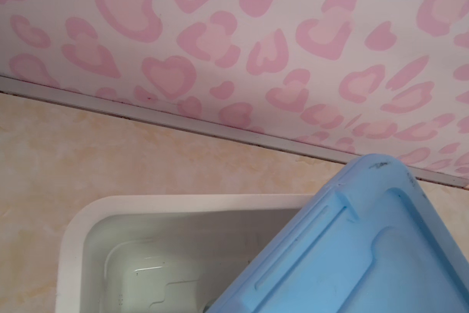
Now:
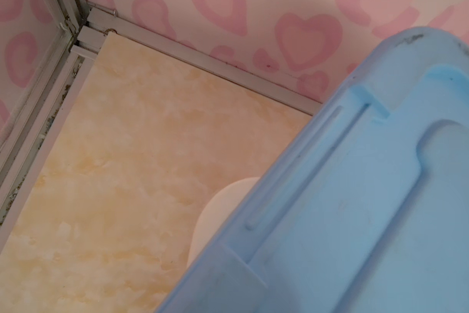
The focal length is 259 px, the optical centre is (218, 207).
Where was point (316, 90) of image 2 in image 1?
[194, 111]
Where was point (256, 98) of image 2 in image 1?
[143, 127]
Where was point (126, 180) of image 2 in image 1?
[30, 222]
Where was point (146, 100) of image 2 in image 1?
[38, 147]
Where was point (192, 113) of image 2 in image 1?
[85, 150]
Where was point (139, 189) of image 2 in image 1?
[44, 228]
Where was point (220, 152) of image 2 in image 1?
[117, 178]
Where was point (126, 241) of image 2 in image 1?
[39, 278]
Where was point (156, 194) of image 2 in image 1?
[62, 229]
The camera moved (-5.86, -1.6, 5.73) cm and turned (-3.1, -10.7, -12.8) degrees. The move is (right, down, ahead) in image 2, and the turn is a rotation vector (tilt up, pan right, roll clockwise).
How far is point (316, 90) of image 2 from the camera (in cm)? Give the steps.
In image 1: (194, 111)
Lens distortion: small, but non-square pixels can throw off triangulation
Depth ≈ 35.3 cm
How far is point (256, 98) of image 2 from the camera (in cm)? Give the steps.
In image 1: (143, 127)
Lens distortion: small, but non-square pixels can throw off triangulation
Depth ≈ 33.4 cm
